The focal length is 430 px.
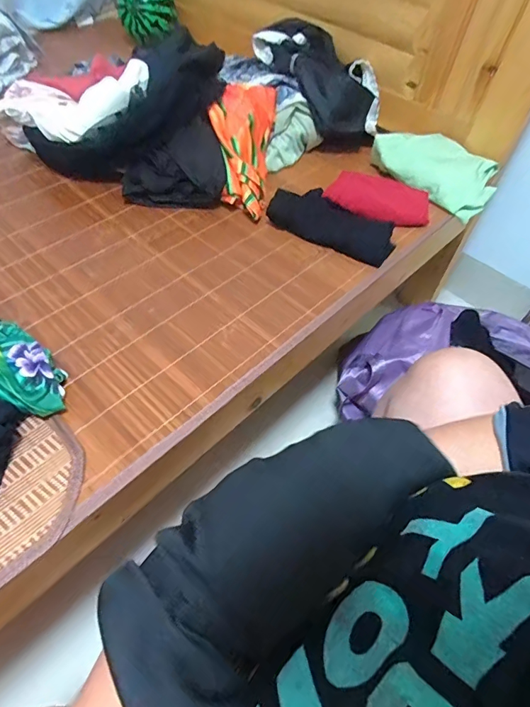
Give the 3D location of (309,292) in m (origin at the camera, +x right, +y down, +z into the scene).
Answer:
(0.063, -0.087, 0.605)

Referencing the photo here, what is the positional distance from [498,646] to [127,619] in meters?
0.172

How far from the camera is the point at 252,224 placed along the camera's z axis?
71.8 centimetres

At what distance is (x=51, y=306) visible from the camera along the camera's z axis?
1.950ft

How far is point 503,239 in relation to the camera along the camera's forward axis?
4.610 ft

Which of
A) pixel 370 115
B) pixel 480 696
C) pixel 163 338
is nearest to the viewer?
pixel 480 696

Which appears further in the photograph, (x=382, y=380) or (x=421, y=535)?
(x=382, y=380)

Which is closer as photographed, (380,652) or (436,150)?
(380,652)

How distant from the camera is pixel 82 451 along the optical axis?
17.85 inches

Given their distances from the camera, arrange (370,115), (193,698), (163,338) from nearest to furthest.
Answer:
(193,698) < (163,338) < (370,115)

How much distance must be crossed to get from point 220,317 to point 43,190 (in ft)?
1.497

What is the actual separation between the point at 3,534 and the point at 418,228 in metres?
0.684

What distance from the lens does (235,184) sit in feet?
2.325

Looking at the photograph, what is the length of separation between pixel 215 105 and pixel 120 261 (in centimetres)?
33.0

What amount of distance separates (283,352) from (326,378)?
48.5 cm

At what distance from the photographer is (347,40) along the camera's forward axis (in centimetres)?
92.9

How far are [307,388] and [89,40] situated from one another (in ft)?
4.177

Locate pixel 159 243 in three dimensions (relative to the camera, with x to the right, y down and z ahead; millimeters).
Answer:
(-169, -176, 681)

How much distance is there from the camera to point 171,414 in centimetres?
48.4

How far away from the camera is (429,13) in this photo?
2.529ft

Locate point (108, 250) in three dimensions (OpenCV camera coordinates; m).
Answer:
(-0.242, -0.160, 0.661)

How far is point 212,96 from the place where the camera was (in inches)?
29.15

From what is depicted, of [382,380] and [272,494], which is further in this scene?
[382,380]
